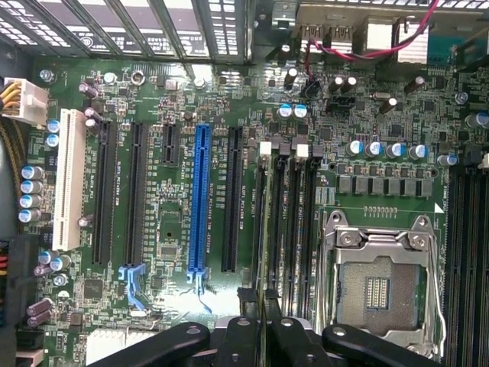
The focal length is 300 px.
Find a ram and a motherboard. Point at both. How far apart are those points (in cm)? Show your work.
Ram: at (264, 245), depth ≈ 18.2 cm
Motherboard: at (176, 99), depth ≈ 19.5 cm
Difference in the image plane ≈ 10.8 cm
Depth difference = 19.5 - 18.2 = 1.3 cm
Straight-line distance = √(difference in the image plane² + depth difference²) = √(10.8² + 1.3²) = 10.9 cm
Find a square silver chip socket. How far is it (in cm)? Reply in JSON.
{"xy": [379, 283], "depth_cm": 19.0}
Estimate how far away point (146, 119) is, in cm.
19.4
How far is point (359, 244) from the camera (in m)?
0.19
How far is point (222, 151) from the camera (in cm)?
19.4
